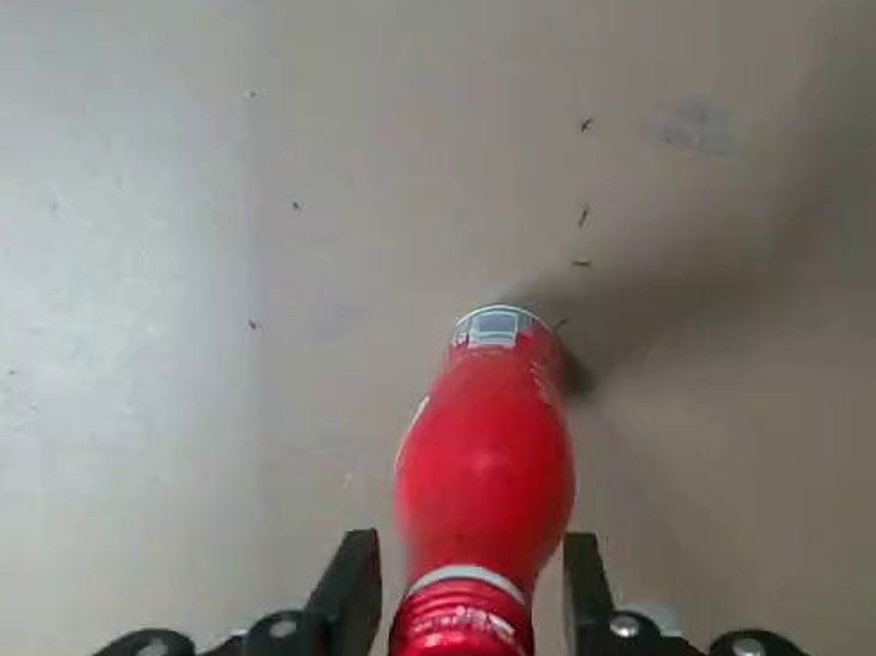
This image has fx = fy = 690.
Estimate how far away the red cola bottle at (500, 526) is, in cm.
17.4
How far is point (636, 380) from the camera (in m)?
0.299
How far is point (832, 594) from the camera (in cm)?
32.4
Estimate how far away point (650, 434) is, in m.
0.306
